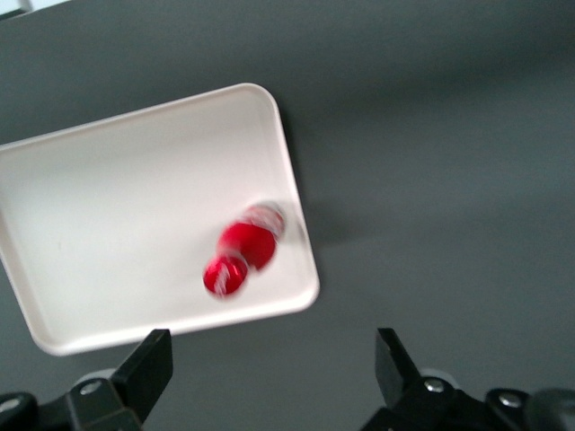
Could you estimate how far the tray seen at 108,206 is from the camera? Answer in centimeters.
Approximately 39.5 cm
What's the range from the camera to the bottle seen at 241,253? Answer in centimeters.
Approximately 29.5 cm
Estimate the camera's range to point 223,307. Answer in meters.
Approximately 0.409 m
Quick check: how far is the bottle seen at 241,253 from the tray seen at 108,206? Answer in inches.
Approximately 7.9 in
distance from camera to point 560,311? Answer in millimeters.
Approximately 379 mm
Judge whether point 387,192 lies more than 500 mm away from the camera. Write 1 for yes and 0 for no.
0
